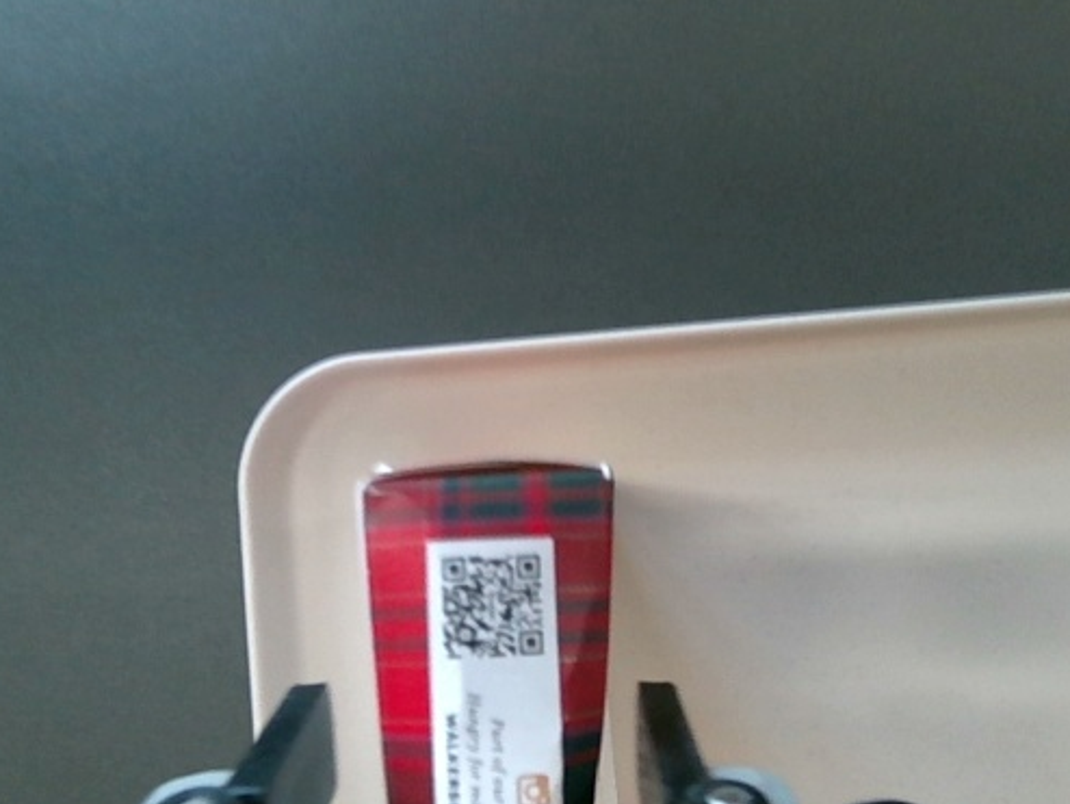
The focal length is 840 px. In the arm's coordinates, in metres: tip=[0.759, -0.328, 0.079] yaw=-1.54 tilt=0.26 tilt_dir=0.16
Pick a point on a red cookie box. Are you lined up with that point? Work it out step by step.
Red cookie box: pixel (488, 690)
Spot straight below the gripper: (474, 709)
Error right in the image: about 0.006 m
Error up in the image: about 0.011 m
Image right, in the arm's axes = (cos(yaw), sin(yaw)) = (cos(-1.54), sin(-1.54)) = (0.031, -1.000)
Image up, in the arm's axes = (-sin(yaw), cos(yaw)) = (1.000, 0.031)
Move = error right * image right + error up * image up = 0.006 * (0.031, -1.000) + 0.011 * (1.000, 0.031) = (0.011, -0.006) m
Target = tip + move = (0.759, -0.328) + (0.011, -0.006) = (0.770, -0.334) m
Length of the move = sqrt(0.011^2 + (-0.006)^2) = 0.013 m
Lined up (within 0.02 m)? 0.013 < 0.02, so yes
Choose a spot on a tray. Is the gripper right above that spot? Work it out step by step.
Tray: pixel (878, 538)
Spot straight below the gripper: (474, 709)
Error right in the image: about 0.104 m
Error up in the image: about 0.030 m
Image right, in the arm's axes = (cos(yaw), sin(yaw)) = (cos(-1.54), sin(-1.54)) = (0.031, -1.000)
Image up, in the arm's axes = (-sin(yaw), cos(yaw)) = (1.000, 0.031)
Move = error right * image right + error up * image up = 0.104 * (0.031, -1.000) + 0.030 * (1.000, 0.031) = (0.033, -0.103) m
Target = tip + move = (0.759, -0.328) + (0.033, -0.103) = (0.792, -0.431) m
Length of the move = sqrt(0.033^2 + (-0.103)^2) = 0.108 m
Lined up (within 0.02 m)? 0.108 >= 0.02, so no
